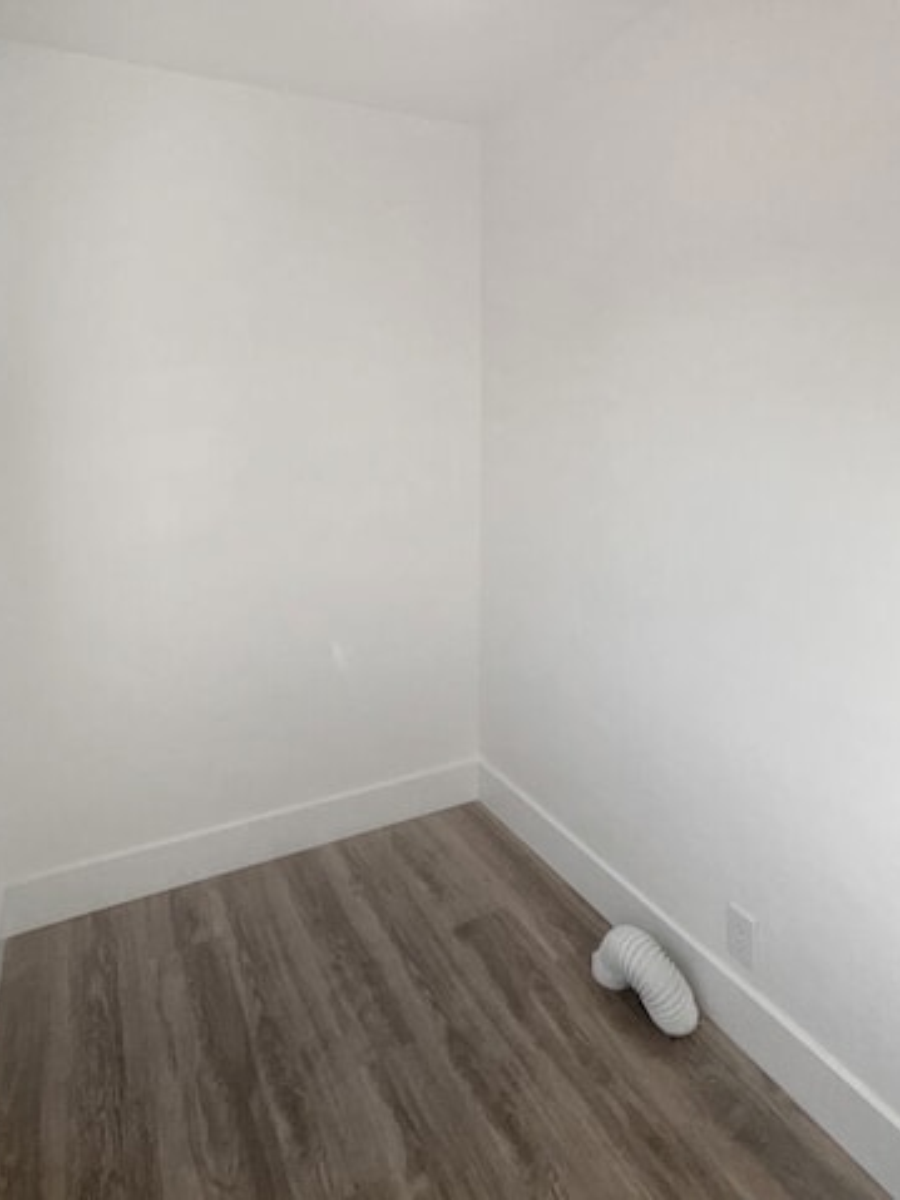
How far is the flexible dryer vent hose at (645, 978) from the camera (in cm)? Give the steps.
Opposite edges: (598, 942), (700, 1020)
Actual size ≈ 33.3 cm
Apparent size = √((700 - 598)² + (1020 - 942)²) = 128 px
Focal length ≈ 770 px
Depth = focal length · actual size / apparent size = 770 · 33.3 / 128 = 200.3 cm
